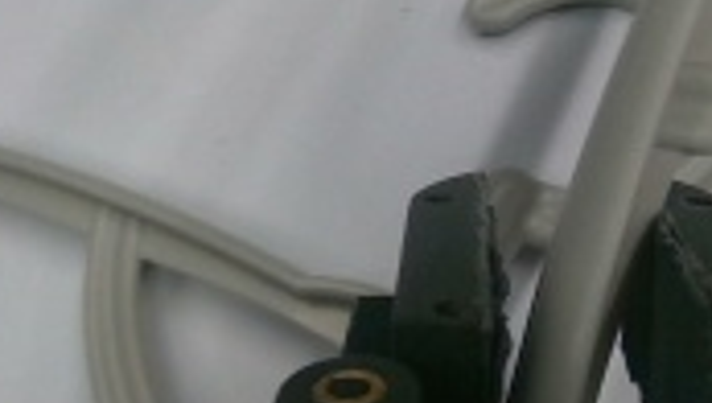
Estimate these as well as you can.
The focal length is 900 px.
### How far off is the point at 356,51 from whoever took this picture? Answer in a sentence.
Relative to the camera, the point at 356,51 sits at a depth of 185 mm.

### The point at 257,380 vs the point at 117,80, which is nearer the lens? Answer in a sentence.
Measured from the camera, the closer of the point at 257,380 and the point at 117,80 is the point at 257,380.

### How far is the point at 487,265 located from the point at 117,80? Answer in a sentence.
The point at 117,80 lies at a distance from the point at 487,265 of about 129 mm.

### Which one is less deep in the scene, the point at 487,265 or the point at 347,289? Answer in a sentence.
For the point at 487,265 versus the point at 347,289, closer to the camera is the point at 487,265.

